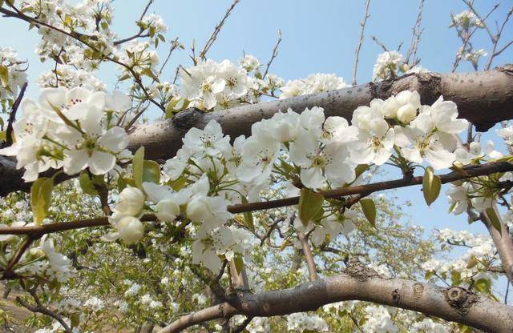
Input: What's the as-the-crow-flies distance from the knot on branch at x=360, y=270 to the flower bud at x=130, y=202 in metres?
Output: 0.287
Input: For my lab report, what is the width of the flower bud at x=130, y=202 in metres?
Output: 0.017
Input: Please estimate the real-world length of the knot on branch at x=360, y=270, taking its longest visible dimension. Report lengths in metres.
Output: 0.033
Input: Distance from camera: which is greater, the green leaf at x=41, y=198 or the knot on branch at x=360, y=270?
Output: knot on branch
